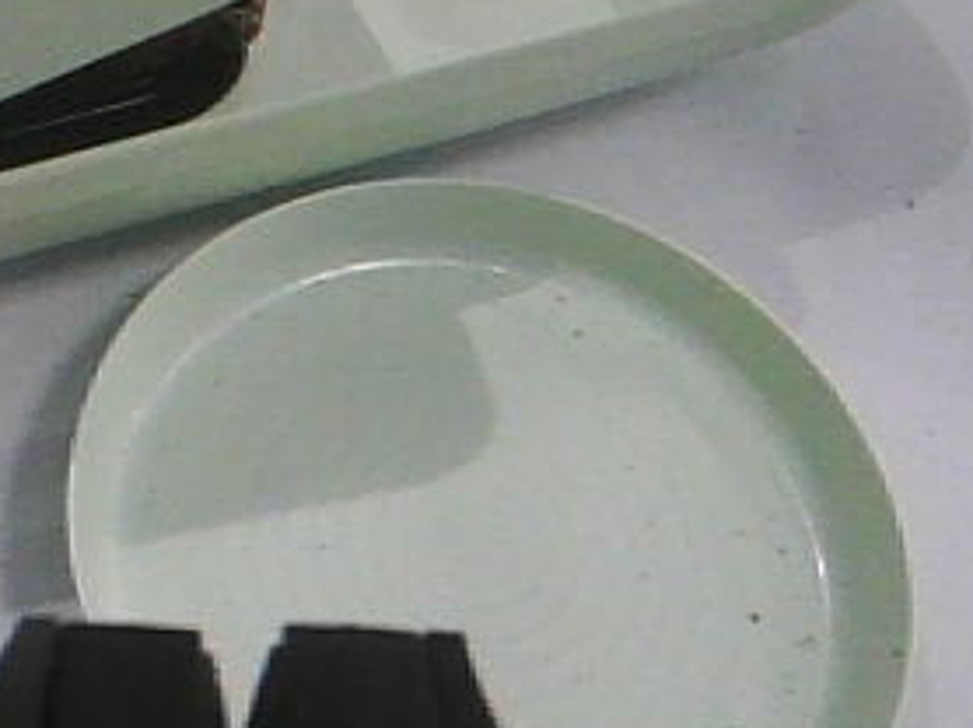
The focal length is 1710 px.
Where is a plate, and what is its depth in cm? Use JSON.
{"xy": [418, 404], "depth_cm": 40.5}
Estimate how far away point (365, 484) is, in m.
0.39
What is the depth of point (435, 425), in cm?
40.3
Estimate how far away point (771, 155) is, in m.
0.47
